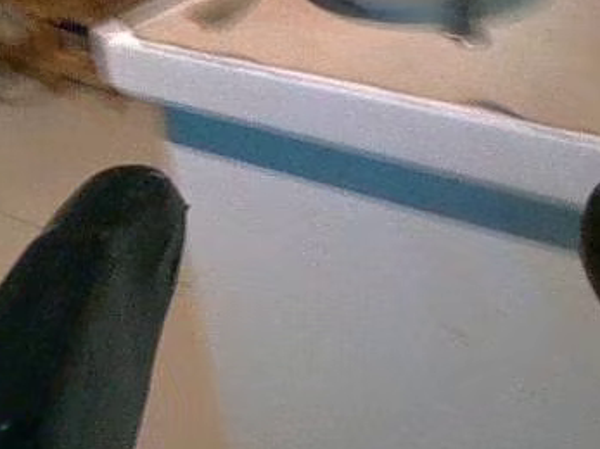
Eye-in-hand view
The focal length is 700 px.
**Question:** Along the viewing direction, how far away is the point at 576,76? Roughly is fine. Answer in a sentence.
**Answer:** The distance between the camera and the point at 576,76 comes out to 317mm.

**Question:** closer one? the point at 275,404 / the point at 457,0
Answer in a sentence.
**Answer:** Checking the point at 275,404 against the point at 457,0, the one with less depth is the point at 457,0.

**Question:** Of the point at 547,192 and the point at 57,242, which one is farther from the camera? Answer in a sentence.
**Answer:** Of the pair the point at 57,242 and the point at 547,192, the one farther out is the point at 547,192.

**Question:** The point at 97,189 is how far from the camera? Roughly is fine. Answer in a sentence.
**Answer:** The picture puts the point at 97,189 at a depth of 92mm.

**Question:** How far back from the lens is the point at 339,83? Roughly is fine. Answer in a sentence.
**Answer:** The point at 339,83 appears at a camera distance of 316mm.

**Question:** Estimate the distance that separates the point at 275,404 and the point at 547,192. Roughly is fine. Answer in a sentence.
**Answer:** In the real scene, the point at 275,404 and the point at 547,192 are separated by 286mm, point to point.

